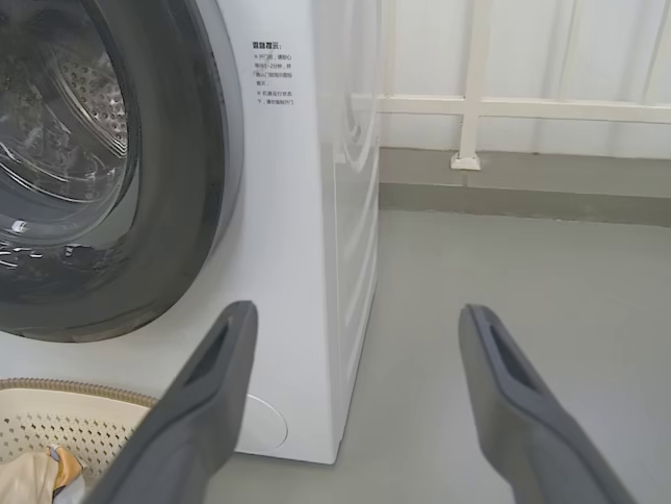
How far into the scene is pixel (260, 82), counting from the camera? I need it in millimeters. 379 mm
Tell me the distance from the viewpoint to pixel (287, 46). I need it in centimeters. 36.0 cm
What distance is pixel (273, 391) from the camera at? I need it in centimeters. 55.3 cm
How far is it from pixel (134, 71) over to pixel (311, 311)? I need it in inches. 10.0 in
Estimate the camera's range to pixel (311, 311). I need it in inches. 19.1 in
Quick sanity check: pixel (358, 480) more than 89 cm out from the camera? nope
